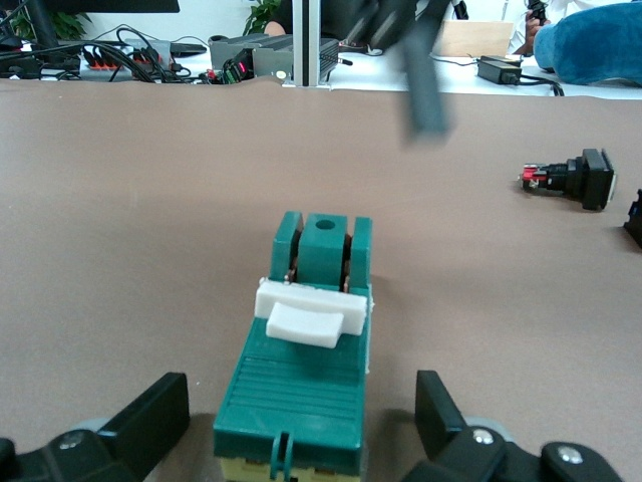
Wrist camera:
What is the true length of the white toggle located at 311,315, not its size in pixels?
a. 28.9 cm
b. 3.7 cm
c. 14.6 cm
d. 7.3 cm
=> b
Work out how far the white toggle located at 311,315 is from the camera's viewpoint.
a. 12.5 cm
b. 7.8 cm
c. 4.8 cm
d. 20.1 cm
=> a
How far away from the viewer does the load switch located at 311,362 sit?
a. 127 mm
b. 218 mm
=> a
